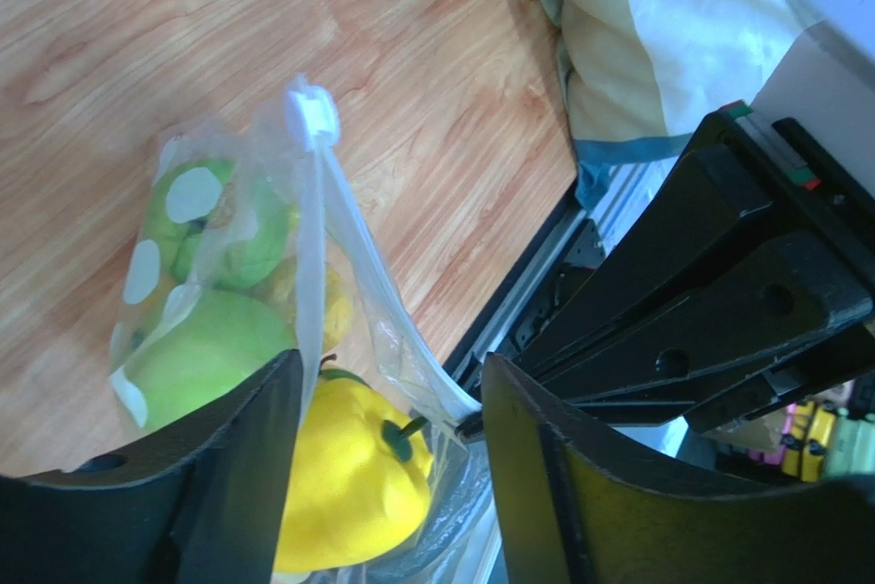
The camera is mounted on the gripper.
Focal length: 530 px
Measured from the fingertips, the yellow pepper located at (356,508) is 84 mm away.
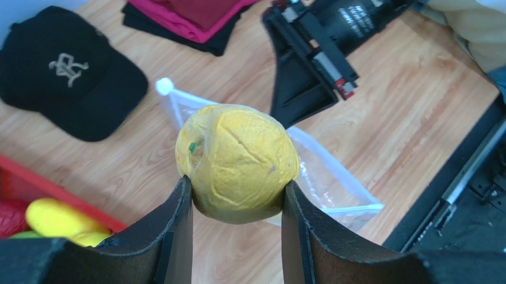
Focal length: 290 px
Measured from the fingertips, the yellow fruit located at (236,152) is 26 mm away.
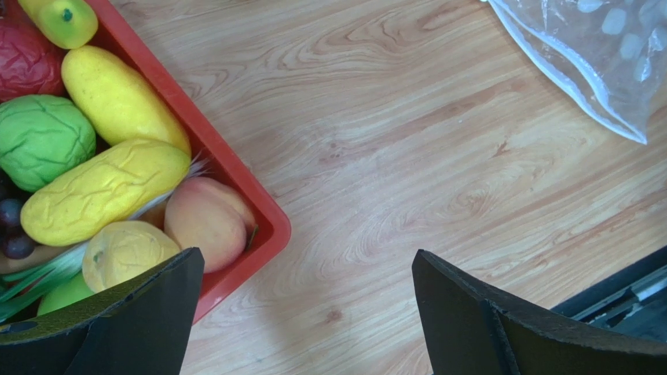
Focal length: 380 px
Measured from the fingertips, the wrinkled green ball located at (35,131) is 224 mm away.
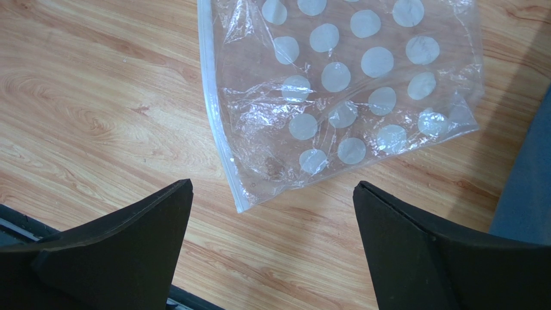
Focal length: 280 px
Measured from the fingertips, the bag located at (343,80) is 181 mm away.
